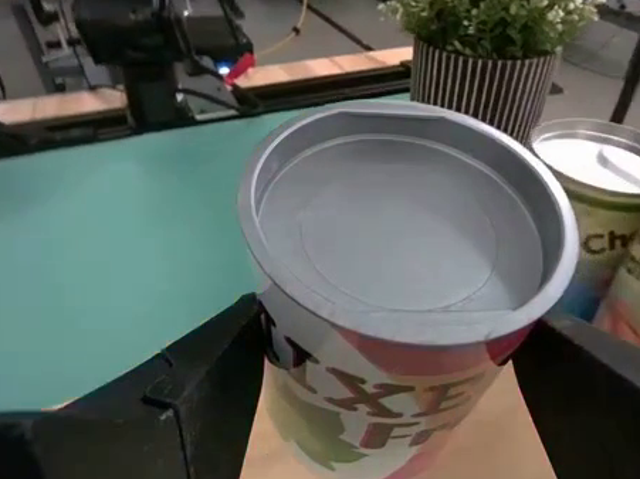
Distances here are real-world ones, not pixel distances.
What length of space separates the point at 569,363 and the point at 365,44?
330.6 cm

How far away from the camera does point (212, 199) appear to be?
0.418 m

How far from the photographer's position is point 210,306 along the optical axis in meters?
0.322

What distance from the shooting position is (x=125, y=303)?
0.327m

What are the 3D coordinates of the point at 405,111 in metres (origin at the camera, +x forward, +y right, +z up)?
(0.110, 0.020, 0.030)

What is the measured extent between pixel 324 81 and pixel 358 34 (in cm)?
314.2

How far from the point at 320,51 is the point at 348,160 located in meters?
3.410

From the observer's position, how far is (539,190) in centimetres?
9.5

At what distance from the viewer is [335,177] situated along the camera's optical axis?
0.348ft

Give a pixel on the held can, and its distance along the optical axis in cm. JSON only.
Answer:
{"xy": [402, 294], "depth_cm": 8.8}

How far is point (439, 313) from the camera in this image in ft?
0.276

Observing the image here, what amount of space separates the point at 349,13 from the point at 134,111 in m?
3.857

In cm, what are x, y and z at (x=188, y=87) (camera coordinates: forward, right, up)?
(50.4, -13.8, 16.1)

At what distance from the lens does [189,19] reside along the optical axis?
0.451 meters

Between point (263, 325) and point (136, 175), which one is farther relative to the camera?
point (136, 175)

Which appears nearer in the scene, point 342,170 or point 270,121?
point 342,170

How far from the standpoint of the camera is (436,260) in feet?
0.307

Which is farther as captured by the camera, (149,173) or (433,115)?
(149,173)
